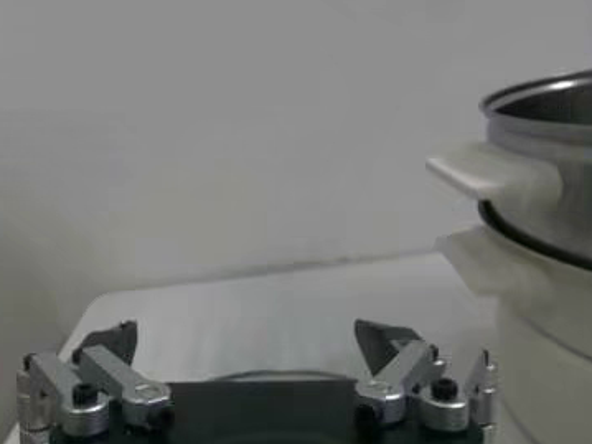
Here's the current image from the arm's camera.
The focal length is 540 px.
What distance separates point column 444, row 40 from the camera? -> around 627 mm
From where the camera sits, does point column 267, row 345 lie nearer than point column 470, row 274? Return a boolean. -> false
Camera-to-point column 368, row 9 range? -> around 609 mm
What distance separates point column 228, row 47 from the camera? -> around 608 mm
How much distance separates the camera from point column 556, row 129? -> around 288 mm
How far from the camera would you say point column 150, row 98 is? -> around 617 mm
